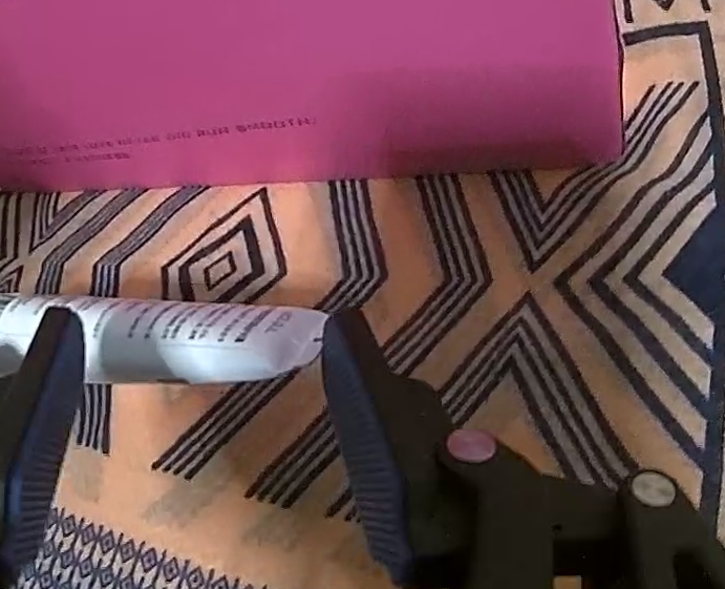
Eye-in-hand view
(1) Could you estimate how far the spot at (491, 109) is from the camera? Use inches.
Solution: 6.9
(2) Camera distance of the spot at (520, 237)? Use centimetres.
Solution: 18.3
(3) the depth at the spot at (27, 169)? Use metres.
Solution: 0.262
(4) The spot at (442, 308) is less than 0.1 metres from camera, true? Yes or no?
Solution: No
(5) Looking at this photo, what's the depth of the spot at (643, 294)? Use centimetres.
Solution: 15.9
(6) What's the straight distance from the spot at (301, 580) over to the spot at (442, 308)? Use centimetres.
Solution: 8.1
